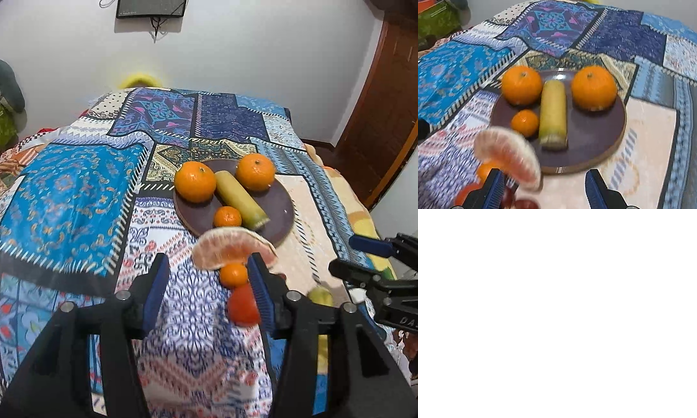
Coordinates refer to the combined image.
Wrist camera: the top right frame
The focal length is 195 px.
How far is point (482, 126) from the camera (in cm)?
28.3
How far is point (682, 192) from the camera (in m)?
0.192
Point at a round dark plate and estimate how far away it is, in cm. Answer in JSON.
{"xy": [611, 135], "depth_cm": 24.0}
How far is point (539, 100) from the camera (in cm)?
30.9
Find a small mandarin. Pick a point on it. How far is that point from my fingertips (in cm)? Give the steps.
Where the fingertips would meet: at (544, 180), depth ≈ 12.9 cm
Small mandarin: at (524, 122), depth ≈ 24.6 cm
Forward = object depth - fingertip depth = 24.6 - 12.9 = 11.7 cm
Right of the fingertips ≈ -2.4 cm
Down from the fingertips ≈ -4.2 cm
Straight-line distance = √(forward² + right² + down²) = √(11.7² + (-2.4)² + (-4.2)²) = 12.7 cm
